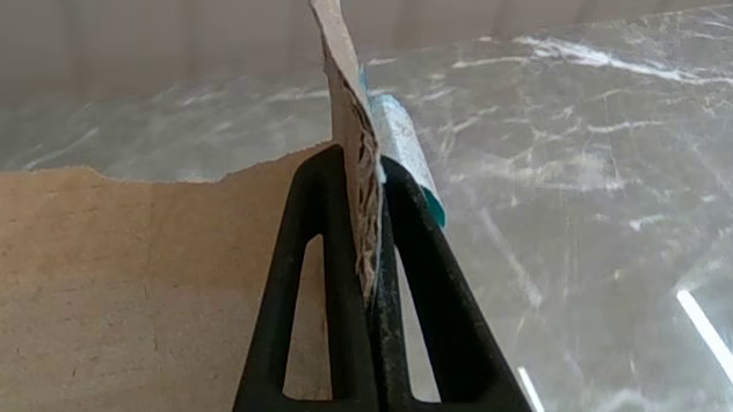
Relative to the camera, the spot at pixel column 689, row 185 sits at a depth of 20.2 inches.
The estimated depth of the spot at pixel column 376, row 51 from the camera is 21.6 inches.
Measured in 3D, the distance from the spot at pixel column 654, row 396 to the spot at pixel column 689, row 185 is 6.4 inches.
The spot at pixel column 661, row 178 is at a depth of 20.3 inches.
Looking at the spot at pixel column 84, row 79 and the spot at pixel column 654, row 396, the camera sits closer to the spot at pixel column 654, row 396.
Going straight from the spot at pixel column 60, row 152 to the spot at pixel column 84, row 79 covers 2.2 inches.
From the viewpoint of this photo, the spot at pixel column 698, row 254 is 18.8 inches away.
